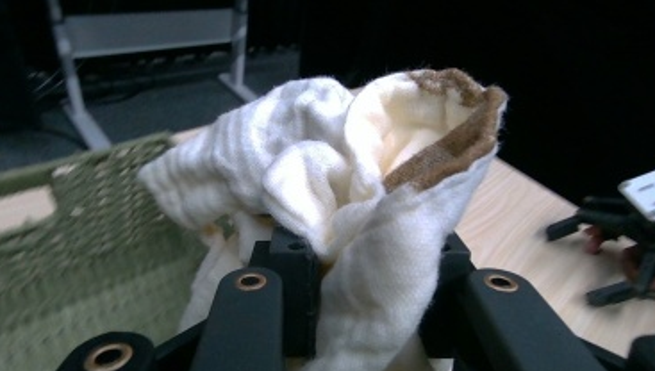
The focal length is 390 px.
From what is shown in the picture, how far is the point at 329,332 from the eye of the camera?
0.261 feet

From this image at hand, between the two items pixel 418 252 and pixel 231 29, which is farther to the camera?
pixel 231 29

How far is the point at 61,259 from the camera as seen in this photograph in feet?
1.036

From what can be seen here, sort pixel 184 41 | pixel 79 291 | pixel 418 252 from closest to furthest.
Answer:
pixel 418 252 → pixel 79 291 → pixel 184 41

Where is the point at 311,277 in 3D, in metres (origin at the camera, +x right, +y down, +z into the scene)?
(-0.003, 0.019, 0.081)

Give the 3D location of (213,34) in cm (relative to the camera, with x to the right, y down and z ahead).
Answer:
(-54.8, -72.3, 185.9)

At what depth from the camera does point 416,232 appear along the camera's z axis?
0.227 ft

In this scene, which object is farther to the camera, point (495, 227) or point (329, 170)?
point (495, 227)

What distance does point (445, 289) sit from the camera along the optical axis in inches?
3.17

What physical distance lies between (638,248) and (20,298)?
62.5 cm

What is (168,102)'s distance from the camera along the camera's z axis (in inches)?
72.01

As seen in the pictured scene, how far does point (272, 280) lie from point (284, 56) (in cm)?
259.5

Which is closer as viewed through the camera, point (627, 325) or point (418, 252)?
point (418, 252)

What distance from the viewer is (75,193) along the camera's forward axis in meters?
0.290

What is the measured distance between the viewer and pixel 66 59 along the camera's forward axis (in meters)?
1.439

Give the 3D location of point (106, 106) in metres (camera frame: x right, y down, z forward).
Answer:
(-0.989, -0.355, 1.709)

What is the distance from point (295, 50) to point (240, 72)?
2.327 feet

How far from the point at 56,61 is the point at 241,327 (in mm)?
1900

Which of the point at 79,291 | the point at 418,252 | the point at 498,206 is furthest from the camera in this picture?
the point at 498,206

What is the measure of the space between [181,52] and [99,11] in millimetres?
619

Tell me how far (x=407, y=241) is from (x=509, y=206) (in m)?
0.533

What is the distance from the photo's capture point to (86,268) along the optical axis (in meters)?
0.333

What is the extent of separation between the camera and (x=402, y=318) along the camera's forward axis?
0.232 ft
